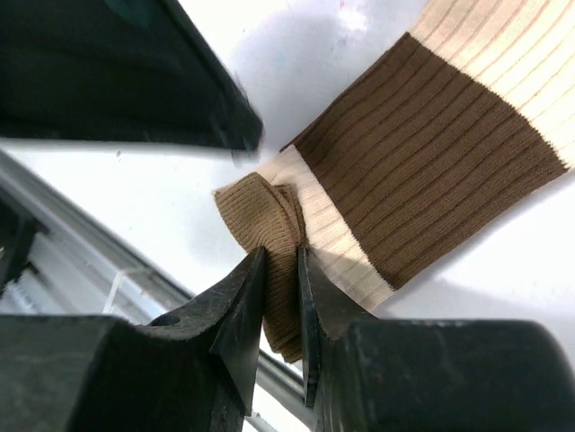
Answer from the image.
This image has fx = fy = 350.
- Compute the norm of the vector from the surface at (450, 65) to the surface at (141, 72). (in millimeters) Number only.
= 109
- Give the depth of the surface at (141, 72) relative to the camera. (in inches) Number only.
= 3.7
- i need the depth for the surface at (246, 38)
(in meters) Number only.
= 0.185
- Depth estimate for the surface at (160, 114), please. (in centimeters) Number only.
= 10.0
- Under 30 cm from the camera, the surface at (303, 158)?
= Yep.
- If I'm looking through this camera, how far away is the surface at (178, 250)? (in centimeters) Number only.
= 19.1
